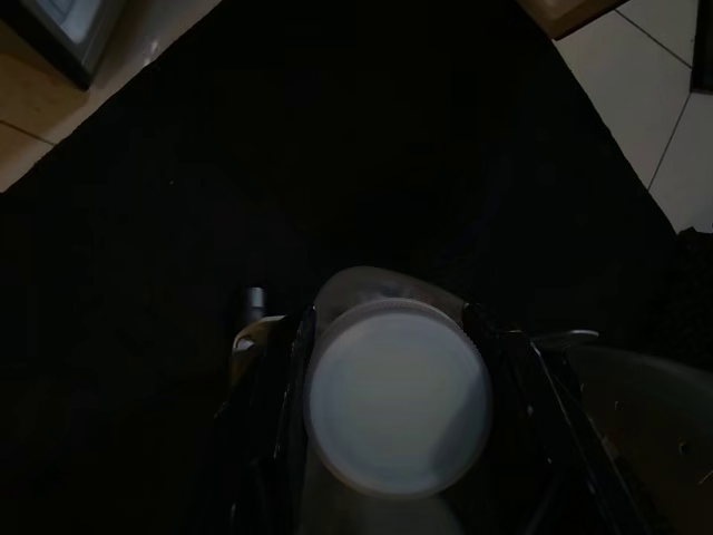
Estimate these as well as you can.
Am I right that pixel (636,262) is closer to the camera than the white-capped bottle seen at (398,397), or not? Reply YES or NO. NO
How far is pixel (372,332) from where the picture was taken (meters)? 0.083 m
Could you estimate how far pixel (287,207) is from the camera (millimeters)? 547 mm
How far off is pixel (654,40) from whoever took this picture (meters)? 0.754 m
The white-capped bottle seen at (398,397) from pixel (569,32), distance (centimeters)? 74.5 cm
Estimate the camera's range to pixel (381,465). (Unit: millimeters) 80 mm
